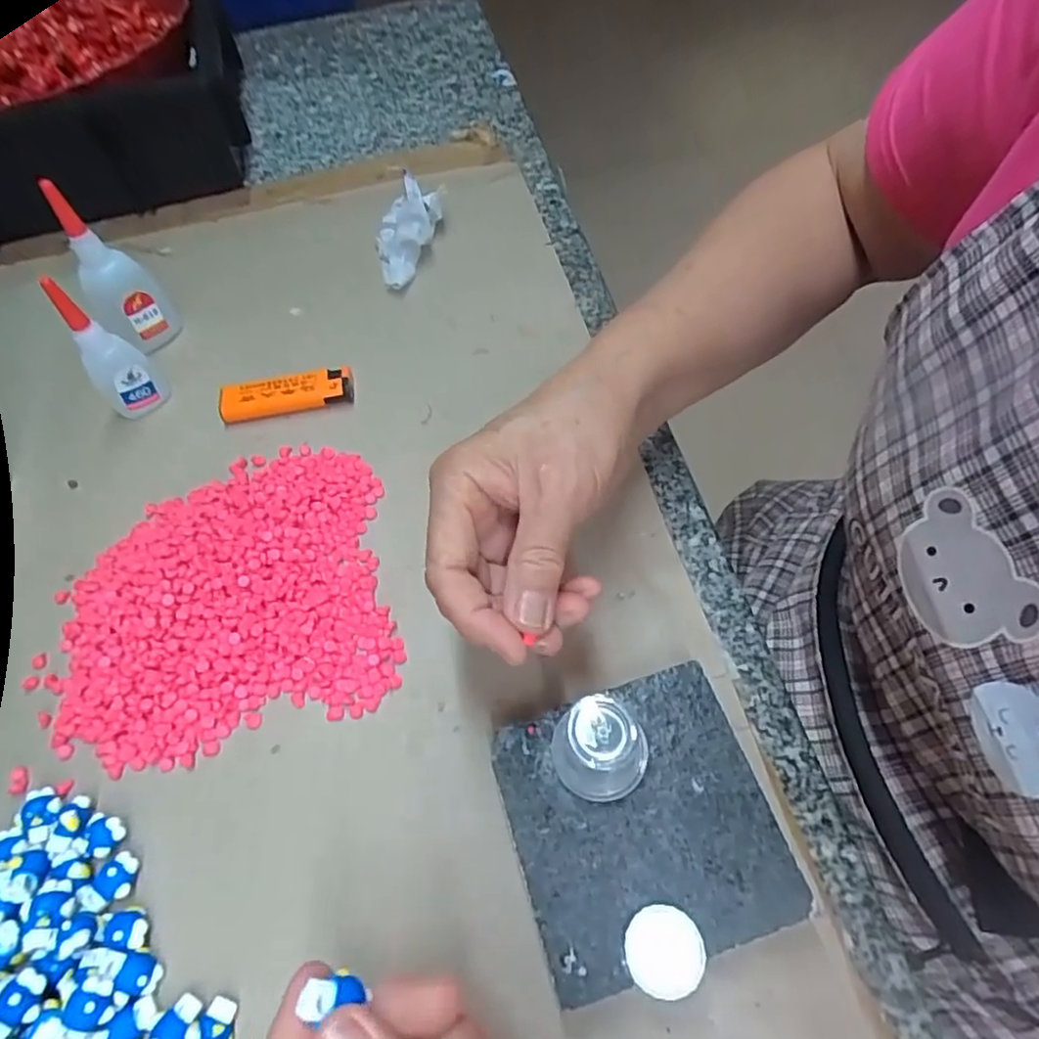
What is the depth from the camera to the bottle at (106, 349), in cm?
36.4
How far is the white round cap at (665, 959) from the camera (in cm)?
21.8
